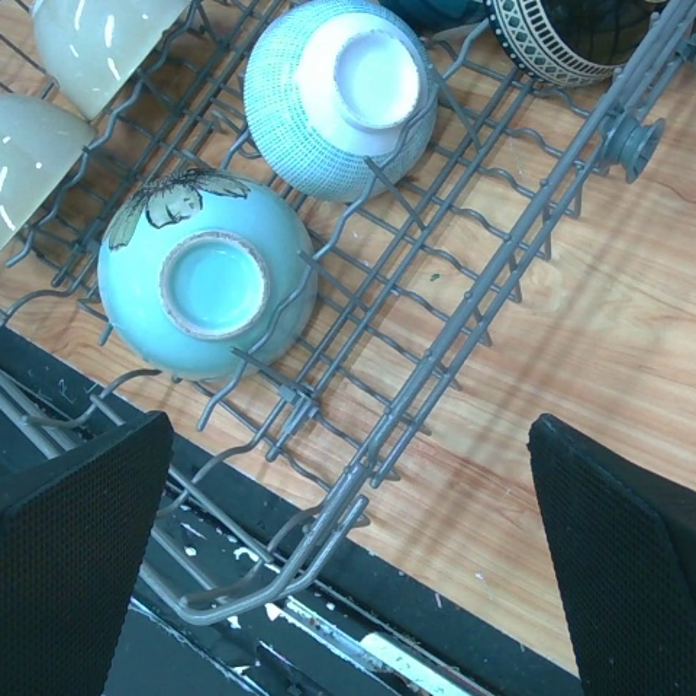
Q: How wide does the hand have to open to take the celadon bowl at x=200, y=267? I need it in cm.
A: 11.2 centimetres
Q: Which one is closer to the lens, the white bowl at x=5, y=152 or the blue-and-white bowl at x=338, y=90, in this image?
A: The blue-and-white bowl
